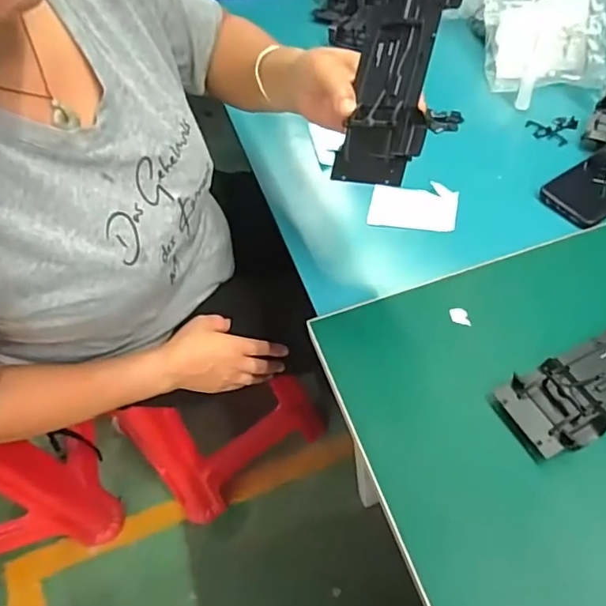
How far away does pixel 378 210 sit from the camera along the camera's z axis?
0.627 m

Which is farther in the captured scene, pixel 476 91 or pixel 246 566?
pixel 246 566

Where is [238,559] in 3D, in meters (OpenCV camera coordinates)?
(-0.135, 0.559, 1.096)

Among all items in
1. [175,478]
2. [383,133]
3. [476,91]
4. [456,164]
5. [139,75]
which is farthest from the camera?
[175,478]

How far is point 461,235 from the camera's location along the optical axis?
594mm

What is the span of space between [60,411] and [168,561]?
74.0cm

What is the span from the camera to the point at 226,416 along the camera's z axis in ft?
4.081

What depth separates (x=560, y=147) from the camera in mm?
672

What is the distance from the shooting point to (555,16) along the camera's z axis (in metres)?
0.785

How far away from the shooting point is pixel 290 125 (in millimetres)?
774

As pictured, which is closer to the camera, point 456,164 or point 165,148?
point 165,148

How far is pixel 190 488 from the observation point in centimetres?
110.2

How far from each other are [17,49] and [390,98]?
0.288m

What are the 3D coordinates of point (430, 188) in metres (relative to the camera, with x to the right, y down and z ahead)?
(0.160, -0.136, 0.640)

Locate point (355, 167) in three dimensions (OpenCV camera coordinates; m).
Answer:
(0.050, -0.115, 0.468)

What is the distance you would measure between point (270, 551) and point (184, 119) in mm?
888

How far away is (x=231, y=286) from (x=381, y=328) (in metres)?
0.319

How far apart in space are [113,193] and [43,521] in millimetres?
880

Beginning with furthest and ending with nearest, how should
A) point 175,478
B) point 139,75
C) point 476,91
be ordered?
point 175,478
point 476,91
point 139,75

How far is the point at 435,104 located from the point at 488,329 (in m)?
0.421

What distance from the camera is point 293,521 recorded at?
1102 mm

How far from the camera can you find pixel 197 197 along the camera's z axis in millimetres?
583

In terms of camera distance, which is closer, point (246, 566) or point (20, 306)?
point (20, 306)
